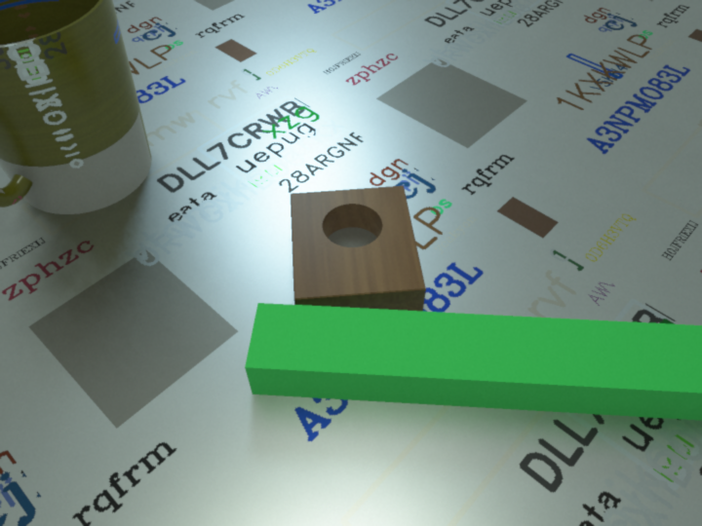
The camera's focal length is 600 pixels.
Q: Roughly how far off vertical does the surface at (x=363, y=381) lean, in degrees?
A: 0°.
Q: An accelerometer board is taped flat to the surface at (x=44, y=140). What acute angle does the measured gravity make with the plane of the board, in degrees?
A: 4°.
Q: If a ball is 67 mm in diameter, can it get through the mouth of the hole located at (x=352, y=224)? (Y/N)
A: N.
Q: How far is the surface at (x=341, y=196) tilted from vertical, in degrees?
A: 90°.
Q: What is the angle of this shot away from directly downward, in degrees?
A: 40°.
